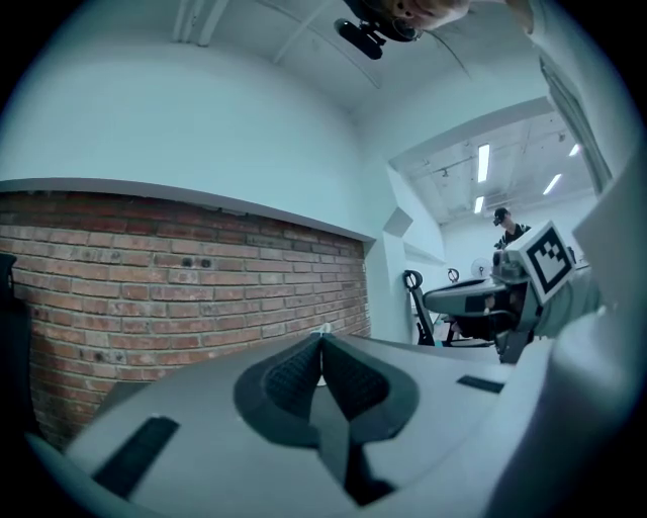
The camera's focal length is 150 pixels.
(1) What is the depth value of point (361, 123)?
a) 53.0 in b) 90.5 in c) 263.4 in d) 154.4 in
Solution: a
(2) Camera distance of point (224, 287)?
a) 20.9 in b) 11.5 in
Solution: a
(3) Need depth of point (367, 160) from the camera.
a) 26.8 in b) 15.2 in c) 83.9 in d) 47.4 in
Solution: d
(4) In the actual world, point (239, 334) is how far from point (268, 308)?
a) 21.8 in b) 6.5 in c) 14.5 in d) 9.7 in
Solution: b
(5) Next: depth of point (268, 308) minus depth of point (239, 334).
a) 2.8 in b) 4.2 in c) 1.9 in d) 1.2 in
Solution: b
